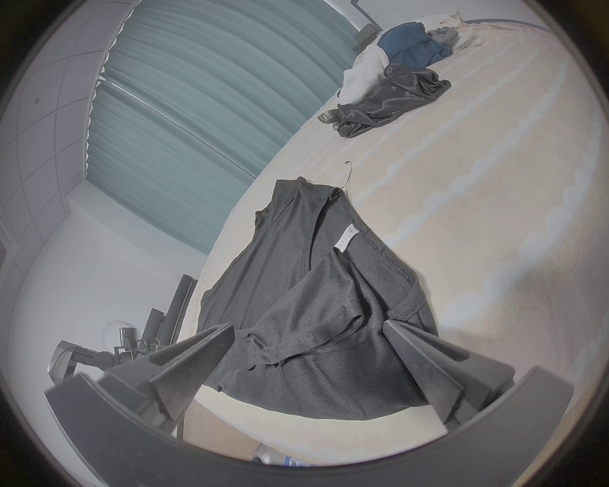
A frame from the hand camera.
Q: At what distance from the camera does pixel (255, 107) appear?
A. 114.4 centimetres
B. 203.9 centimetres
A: A
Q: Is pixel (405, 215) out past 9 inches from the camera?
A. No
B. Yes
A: A
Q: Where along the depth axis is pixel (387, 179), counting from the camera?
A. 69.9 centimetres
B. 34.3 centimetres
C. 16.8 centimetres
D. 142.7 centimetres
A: C
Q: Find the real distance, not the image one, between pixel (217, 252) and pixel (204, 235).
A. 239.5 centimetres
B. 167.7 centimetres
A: B
